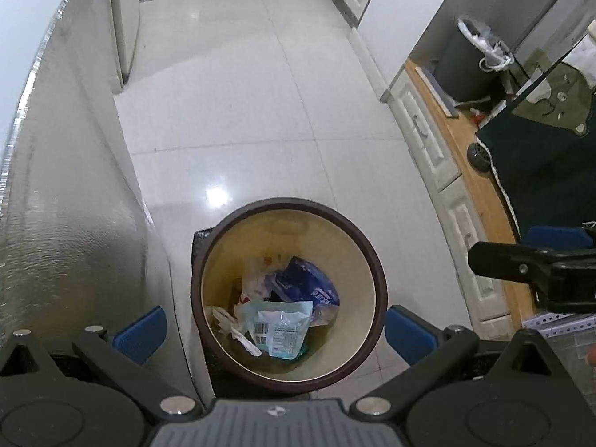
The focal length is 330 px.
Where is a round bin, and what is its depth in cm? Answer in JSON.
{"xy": [277, 226], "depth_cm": 48.9}
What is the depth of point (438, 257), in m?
1.071
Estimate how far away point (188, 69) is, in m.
1.167
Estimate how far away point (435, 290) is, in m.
1.023
